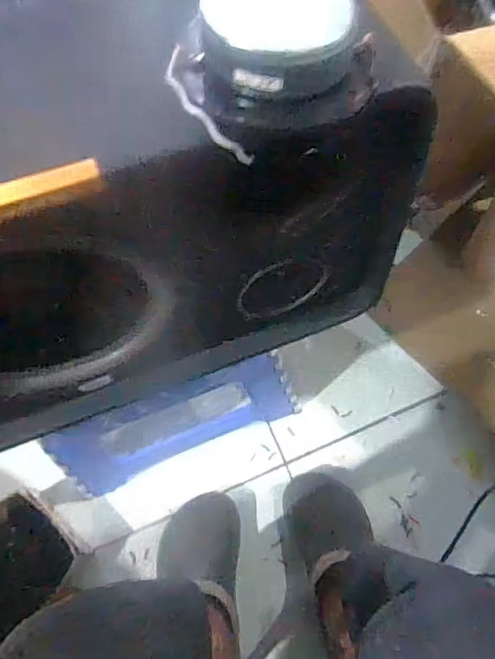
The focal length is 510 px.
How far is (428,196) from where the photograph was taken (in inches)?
28.14

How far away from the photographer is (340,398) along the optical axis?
0.765m

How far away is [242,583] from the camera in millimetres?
685

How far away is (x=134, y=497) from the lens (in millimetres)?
774

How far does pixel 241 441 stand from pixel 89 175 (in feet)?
1.935

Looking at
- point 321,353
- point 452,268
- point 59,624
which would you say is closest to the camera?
point 59,624

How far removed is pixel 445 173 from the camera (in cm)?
67.6

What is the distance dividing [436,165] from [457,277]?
0.159m

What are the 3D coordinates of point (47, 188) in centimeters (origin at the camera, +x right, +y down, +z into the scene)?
(-8.3, -6.0, 22.9)

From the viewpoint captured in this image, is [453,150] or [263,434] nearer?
[453,150]

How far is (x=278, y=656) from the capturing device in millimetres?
639

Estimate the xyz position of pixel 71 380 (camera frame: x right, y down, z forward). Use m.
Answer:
(-0.137, 0.041, 0.424)

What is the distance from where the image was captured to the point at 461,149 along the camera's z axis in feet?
2.110

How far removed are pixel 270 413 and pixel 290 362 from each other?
128 millimetres

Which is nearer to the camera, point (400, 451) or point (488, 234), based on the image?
point (488, 234)

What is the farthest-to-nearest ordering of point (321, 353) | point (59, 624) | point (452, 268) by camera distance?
point (321, 353) → point (452, 268) → point (59, 624)

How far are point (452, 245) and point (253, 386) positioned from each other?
0.345m

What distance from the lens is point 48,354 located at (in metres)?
0.408

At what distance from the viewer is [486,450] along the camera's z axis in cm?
67.5

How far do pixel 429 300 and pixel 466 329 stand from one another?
2.71 inches

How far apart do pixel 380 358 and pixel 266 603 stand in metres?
0.375

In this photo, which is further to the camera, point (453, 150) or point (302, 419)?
point (302, 419)

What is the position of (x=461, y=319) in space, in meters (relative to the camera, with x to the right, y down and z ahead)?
(0.316, -0.014, 0.718)
